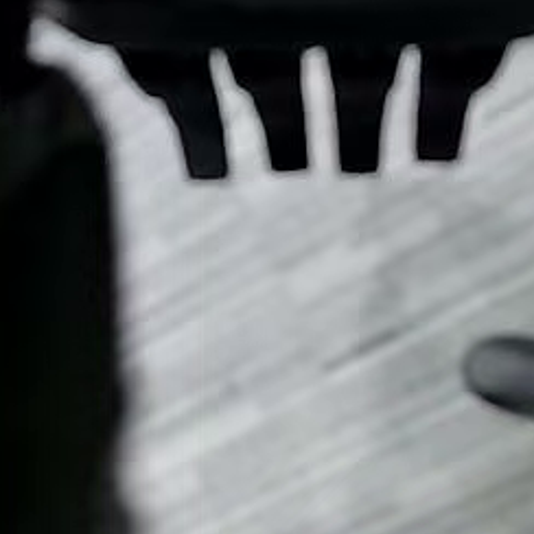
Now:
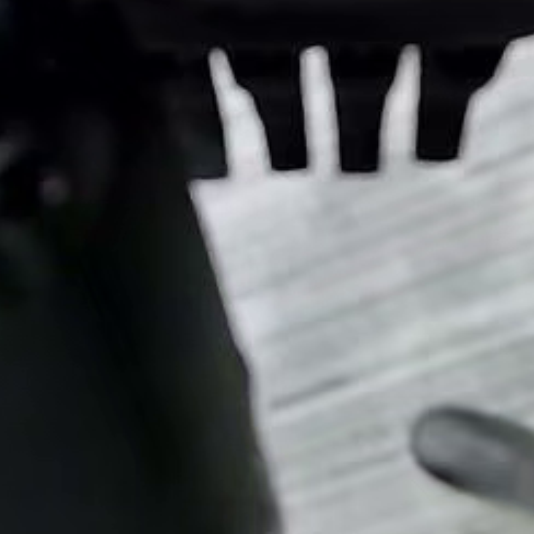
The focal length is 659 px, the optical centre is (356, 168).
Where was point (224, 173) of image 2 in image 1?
on the gripper
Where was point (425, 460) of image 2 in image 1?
[481, 390]
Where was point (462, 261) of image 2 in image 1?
[493, 201]
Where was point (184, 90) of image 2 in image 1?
on the gripper
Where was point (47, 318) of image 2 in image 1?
on the gripper
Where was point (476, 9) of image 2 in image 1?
on the gripper
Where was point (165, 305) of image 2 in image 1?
on the gripper
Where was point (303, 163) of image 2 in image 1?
on the gripper
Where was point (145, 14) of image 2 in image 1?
on the gripper
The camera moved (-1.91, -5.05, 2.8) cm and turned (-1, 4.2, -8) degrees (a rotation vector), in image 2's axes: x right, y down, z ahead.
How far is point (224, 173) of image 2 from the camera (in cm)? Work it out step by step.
Match in image 1: it moves with the camera, so can't triangulate
Estimated depth: about 14.4 cm
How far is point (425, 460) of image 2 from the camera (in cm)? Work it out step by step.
Match in image 1: (481, 390)
Lens distortion: small
With the camera's turn undone = (481, 390) rotated by (1, -4.2, 8) degrees = (400, 387)
Disparity in y = 387 - 460 = -73 px
Pixels from centre = 387 - 168 = 219 px
Depth = (focal length * move down - pixels from centre * move ahead) / disparity = (659 * (-5.05) - 219 * 2.8) / (-73) = (-3327.95 - 613.2) / (-73) = -3941.15 / (-73) = 54.0 cm
